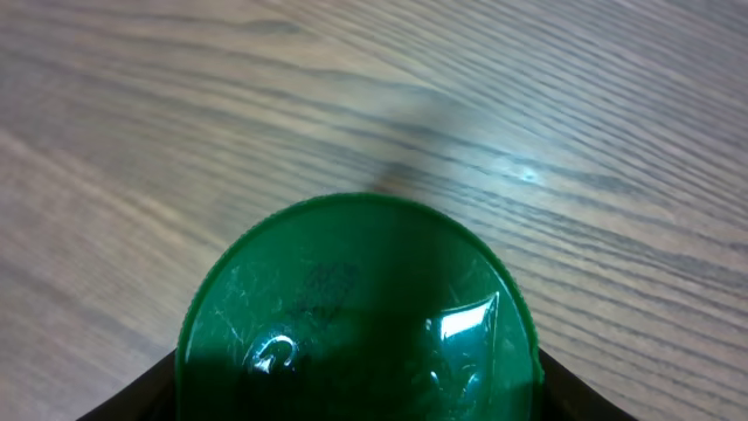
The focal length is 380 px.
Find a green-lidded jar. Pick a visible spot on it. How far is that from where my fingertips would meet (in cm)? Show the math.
Where the fingertips would meet: at (369, 348), depth ≈ 9.5 cm
Green-lidded jar: at (359, 321), depth ≈ 6.7 cm
Ahead = object depth − fingertip depth = 6.7 − 9.5 = -2.8 cm
Right of the fingertips ≈ -0.2 cm
Down from the fingertips ≈ -1.5 cm
Distance = √(ahead² + right² + down²) = √((-2.8)² + (-0.2)² + (-1.5)²) = 3.2 cm
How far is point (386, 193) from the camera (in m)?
0.194
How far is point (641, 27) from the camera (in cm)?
17.6
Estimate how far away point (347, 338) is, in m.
0.066
